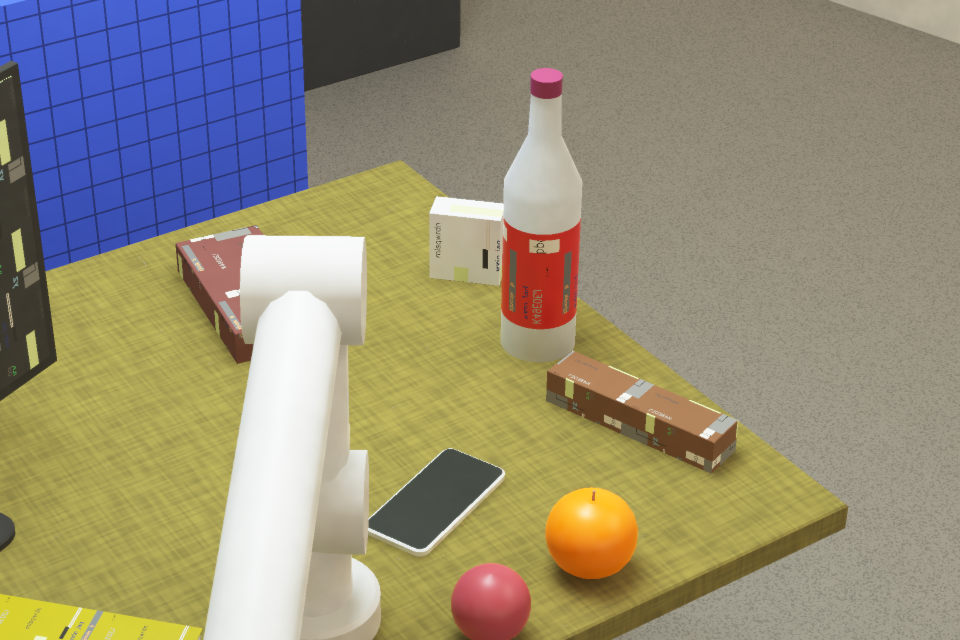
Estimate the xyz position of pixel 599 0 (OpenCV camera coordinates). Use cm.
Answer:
(25.3, -67.7, 416.7)

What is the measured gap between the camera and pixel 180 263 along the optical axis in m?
2.087

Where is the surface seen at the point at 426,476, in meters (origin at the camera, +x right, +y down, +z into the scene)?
(-0.049, 0.144, 1.807)

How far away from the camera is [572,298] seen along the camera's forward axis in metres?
1.953

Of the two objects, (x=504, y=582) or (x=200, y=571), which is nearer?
(x=504, y=582)

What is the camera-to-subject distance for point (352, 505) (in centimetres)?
154.2

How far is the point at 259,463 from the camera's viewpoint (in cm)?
137.4

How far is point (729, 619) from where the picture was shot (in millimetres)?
2578

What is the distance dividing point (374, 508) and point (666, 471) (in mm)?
275

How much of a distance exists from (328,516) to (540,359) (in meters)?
0.480

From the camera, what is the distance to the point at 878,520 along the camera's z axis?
9.020 feet

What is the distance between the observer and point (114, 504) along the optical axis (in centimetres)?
178.1

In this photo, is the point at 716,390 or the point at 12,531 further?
the point at 716,390

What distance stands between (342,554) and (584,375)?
1.293ft

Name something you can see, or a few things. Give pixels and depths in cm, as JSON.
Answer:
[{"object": "bottle", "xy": [541, 234], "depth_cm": 189.1}, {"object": "phone", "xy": [434, 502], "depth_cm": 177.6}]

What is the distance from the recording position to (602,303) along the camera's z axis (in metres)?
3.199

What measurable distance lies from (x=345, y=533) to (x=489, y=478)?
0.283m

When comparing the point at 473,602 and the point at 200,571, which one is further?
the point at 200,571
